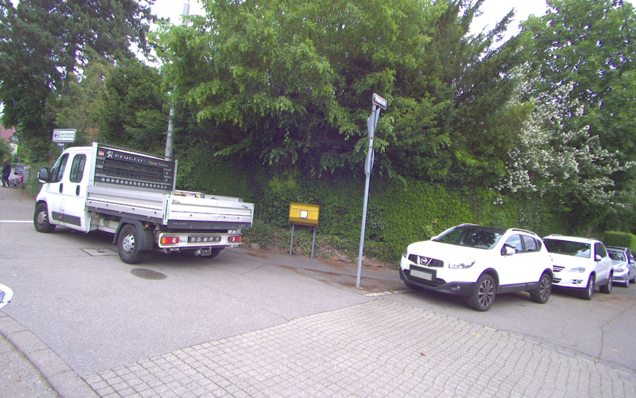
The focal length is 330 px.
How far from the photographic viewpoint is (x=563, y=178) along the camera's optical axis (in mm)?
11562

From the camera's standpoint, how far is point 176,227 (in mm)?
5630

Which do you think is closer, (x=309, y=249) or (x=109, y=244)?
(x=109, y=244)

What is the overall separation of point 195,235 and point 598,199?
45.0ft

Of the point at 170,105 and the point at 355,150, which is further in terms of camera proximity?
the point at 170,105

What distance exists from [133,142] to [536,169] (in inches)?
547

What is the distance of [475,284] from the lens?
593cm

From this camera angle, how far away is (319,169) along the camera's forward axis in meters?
9.72

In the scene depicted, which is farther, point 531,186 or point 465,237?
point 531,186

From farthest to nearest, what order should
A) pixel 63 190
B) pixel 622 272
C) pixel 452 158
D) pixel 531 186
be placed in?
pixel 622 272
pixel 531 186
pixel 452 158
pixel 63 190

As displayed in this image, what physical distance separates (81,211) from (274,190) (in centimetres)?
467

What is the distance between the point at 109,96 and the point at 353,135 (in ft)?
31.4

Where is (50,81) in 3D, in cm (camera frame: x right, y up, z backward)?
(-1280, 576, -1553)

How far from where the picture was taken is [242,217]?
6.92 meters

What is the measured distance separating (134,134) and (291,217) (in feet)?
20.5

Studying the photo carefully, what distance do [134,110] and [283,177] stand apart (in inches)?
231

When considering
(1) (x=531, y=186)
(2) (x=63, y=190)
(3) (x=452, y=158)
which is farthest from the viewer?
(1) (x=531, y=186)

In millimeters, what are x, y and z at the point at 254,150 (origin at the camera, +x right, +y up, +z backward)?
(-1891, 1593, -9481)

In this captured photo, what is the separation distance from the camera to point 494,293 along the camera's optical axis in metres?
6.29

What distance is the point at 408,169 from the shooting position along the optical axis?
374 inches

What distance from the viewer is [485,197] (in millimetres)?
10185

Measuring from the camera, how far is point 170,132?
10211 millimetres

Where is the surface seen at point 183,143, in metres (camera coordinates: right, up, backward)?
(-4.40, 2.01, -10.56)
